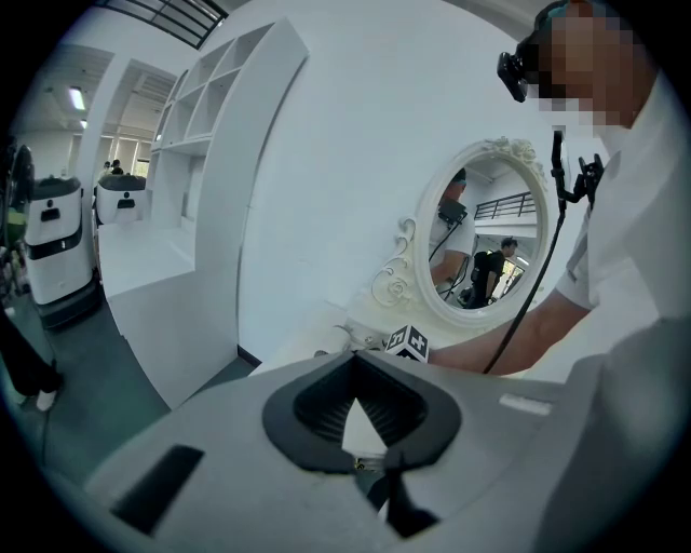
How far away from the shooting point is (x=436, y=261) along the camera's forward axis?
0.526 m

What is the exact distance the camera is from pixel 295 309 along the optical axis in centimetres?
75.8

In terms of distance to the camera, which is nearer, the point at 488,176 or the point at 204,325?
the point at 488,176

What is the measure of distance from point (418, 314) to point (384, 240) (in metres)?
0.292

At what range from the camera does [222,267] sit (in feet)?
2.290

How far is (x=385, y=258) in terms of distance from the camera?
0.570 m

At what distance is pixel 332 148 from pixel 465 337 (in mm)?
890

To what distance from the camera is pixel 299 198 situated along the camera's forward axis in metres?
0.622

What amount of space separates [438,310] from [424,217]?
0.318m

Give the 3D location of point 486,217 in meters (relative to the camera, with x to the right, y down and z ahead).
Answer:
(0.502, -0.211, 0.474)

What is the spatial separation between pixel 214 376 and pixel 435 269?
142.1 centimetres

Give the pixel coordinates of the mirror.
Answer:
[486,231]

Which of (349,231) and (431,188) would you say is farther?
(349,231)

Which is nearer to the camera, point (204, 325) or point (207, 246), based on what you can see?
point (207, 246)

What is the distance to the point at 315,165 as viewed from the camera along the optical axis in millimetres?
571

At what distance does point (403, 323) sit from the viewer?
21.22 inches

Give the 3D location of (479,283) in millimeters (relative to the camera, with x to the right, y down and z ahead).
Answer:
(493, 31, 518)

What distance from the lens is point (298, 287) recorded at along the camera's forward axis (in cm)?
72.2
